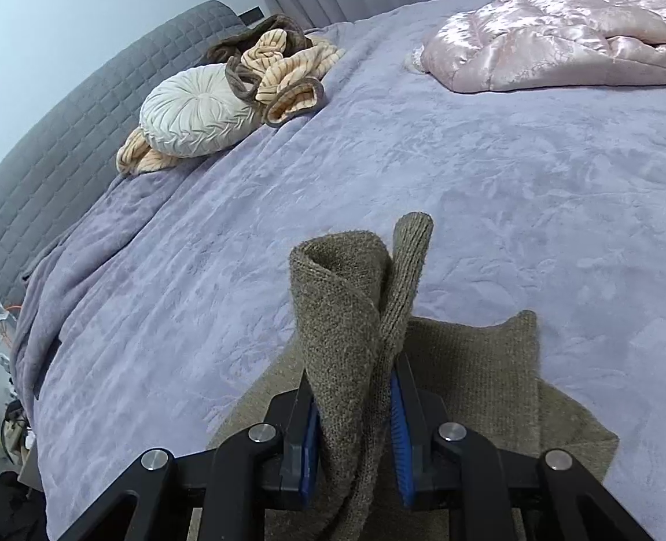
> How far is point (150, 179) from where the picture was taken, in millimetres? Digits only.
871
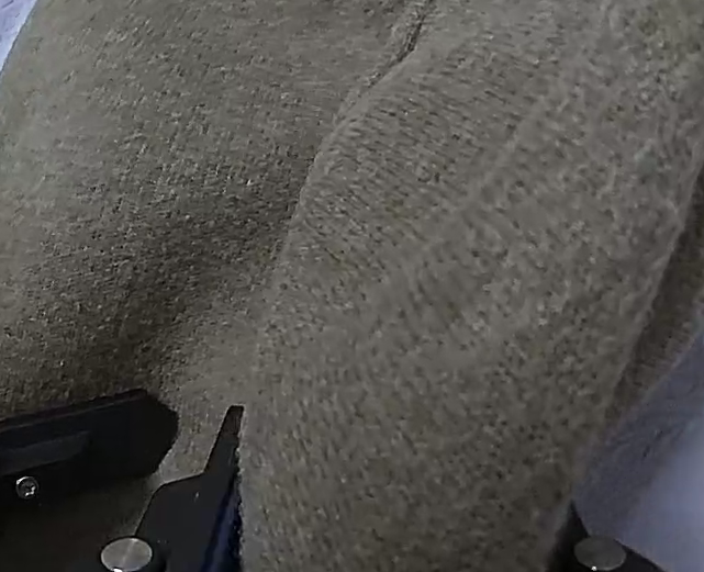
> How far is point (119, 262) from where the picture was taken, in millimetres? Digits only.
142
